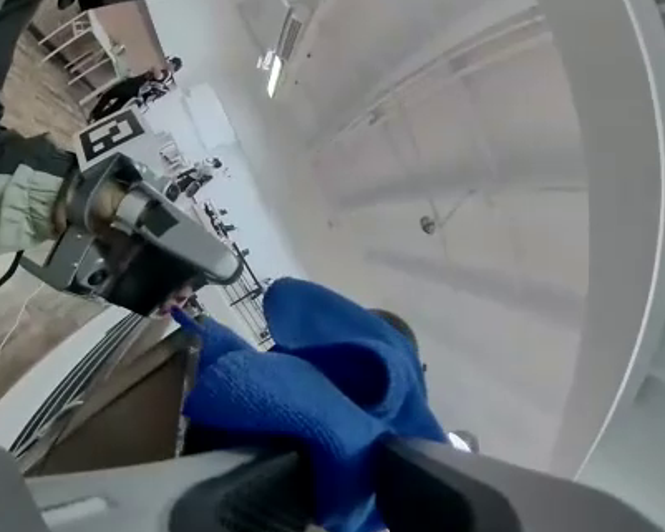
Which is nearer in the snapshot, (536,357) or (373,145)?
(536,357)

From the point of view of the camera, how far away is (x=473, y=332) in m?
3.505

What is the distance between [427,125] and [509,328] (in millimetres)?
2788

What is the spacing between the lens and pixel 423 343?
5159 mm

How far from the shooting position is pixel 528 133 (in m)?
1.737

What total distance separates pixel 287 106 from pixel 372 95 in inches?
118.52

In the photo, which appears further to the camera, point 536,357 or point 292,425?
point 536,357

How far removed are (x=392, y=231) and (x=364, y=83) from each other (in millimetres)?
2373

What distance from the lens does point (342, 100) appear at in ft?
12.316

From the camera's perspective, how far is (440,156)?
2777 millimetres

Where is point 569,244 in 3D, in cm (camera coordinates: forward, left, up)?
(177.0, -216.0, 29.0)

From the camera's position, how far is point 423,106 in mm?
2600

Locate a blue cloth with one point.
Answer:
(307, 383)

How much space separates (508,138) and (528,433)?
4244 mm

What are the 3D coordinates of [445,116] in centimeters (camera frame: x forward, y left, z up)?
(242.9, -117.5, 165.6)

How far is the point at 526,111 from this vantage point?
165.3cm

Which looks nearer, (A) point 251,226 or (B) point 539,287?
(B) point 539,287

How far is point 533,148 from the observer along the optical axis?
5.778ft
